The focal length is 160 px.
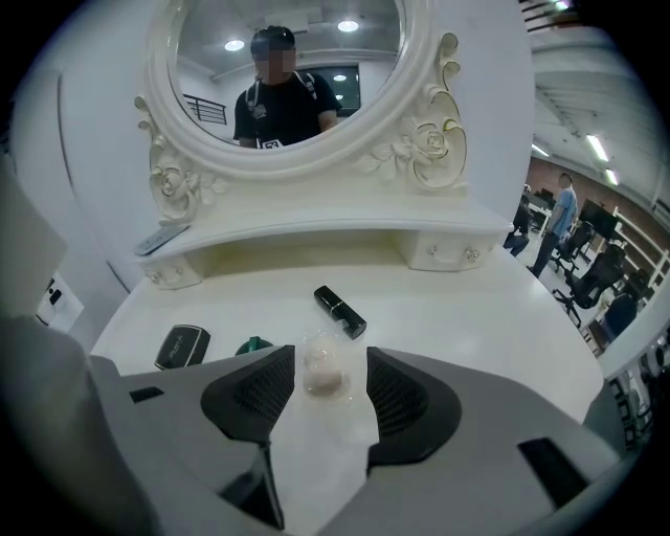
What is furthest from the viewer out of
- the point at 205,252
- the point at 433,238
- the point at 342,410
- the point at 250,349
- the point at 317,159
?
the point at 205,252

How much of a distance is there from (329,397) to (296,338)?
72 mm

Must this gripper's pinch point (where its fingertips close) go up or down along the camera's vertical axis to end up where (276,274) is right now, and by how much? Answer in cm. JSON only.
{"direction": "up", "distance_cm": 4.3}

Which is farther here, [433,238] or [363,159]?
[363,159]

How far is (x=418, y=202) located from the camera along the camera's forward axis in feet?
0.797

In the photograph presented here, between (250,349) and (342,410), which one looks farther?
(250,349)

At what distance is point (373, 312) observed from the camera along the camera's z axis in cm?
18.8

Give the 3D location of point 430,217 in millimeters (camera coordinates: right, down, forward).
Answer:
(129, -68, 184)

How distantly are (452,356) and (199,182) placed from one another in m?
0.487

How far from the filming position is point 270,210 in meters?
0.283

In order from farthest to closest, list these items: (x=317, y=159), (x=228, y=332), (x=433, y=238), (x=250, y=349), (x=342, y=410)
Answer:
(x=317, y=159), (x=433, y=238), (x=228, y=332), (x=250, y=349), (x=342, y=410)

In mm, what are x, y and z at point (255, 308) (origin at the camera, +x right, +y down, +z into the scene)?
(-108, 55, 206)

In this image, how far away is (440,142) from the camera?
0.194 meters

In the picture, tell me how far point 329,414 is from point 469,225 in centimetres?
26.6

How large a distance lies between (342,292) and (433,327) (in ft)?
0.408

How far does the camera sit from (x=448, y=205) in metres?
0.228

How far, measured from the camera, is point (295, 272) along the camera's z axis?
0.260 meters

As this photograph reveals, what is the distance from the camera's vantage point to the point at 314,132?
0.727 ft

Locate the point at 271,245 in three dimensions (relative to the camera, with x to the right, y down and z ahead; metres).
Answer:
(-0.131, -0.050, 0.324)

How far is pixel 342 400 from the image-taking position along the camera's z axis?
116 mm

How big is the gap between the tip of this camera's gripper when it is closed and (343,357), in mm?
59

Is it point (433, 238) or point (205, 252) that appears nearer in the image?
point (433, 238)

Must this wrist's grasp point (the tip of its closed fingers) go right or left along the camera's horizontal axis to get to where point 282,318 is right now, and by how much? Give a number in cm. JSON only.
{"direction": "left", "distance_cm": 5.7}

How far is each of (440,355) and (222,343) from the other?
0.251 meters

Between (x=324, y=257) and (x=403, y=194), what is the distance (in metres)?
0.190

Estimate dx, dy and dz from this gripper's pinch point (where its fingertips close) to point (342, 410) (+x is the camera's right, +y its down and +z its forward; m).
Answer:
(0.016, 0.069, 0.002)

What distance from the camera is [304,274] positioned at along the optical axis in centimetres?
25.5
